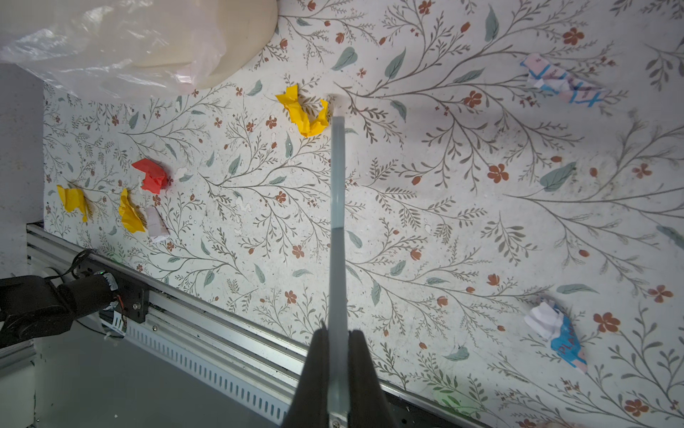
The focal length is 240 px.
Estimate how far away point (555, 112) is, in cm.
22.6
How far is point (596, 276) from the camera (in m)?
0.225
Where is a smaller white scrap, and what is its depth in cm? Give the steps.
Position in the image: (157, 230)
Edges: (146, 208), (162, 241)
Apparent size = √((162 − 146)² + (241 − 208)²) = 37 px
Real size ≈ 5.9 cm
Distance from the camera = focal length × real size / apparent size = 240 × 5.9 / 37 = 38.3 cm
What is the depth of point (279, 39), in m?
0.313
